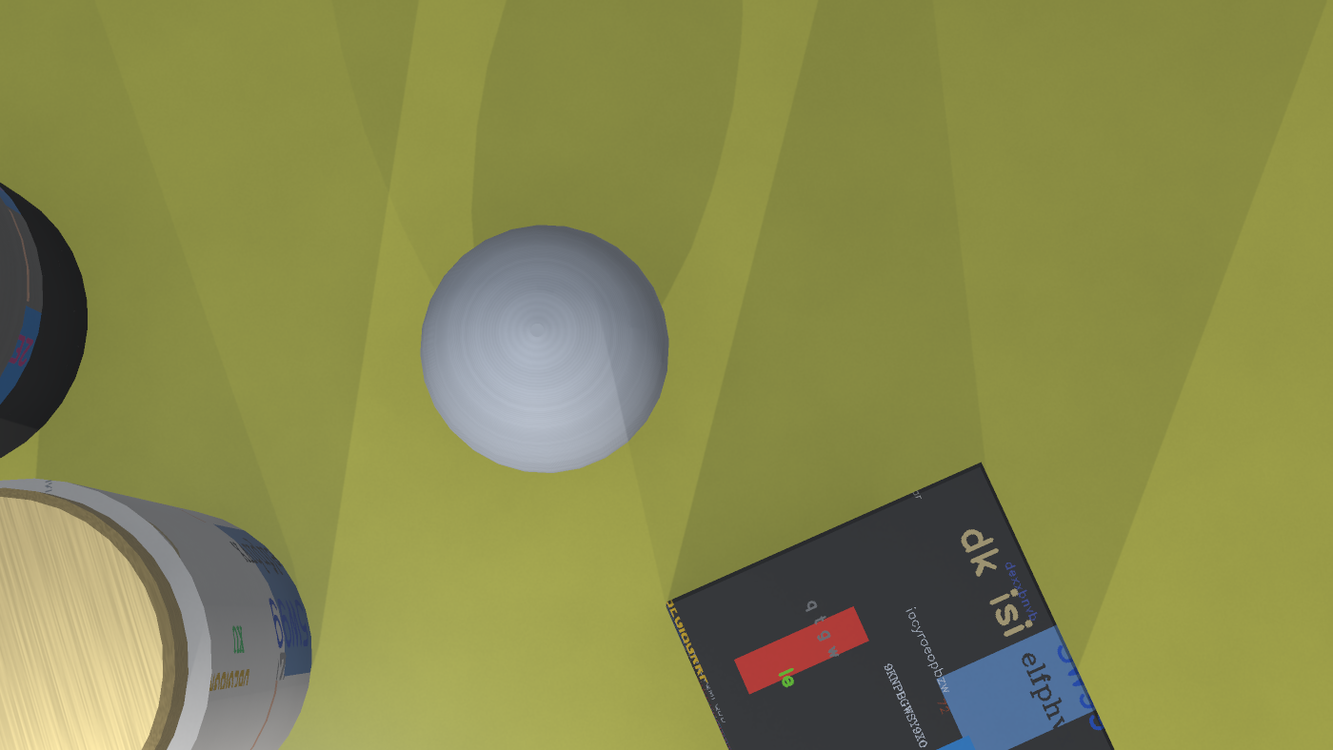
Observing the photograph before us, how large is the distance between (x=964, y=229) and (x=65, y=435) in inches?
10.41

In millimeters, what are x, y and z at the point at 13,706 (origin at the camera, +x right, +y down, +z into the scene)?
(-134, 68, 390)

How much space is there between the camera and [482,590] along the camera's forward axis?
1.758 feet

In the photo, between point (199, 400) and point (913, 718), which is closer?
point (913, 718)

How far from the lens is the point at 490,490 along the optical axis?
53.9cm

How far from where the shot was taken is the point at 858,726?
37.1cm

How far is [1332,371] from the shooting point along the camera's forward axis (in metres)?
0.544

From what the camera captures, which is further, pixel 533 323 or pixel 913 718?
pixel 533 323

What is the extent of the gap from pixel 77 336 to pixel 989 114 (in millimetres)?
270

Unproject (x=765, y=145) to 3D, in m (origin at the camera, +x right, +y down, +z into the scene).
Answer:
(0.029, -0.067, 0.552)

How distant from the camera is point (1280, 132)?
0.553 meters

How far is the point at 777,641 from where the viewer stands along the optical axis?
37.3cm

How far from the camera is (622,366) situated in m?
0.485

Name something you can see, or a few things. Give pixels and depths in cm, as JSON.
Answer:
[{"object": "ball", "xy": [545, 348], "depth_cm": 47.8}]

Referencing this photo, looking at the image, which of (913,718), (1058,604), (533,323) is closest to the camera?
(913,718)

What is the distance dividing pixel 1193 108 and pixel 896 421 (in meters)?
0.127

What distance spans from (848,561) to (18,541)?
17.2cm

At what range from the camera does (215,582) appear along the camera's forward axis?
0.434 meters
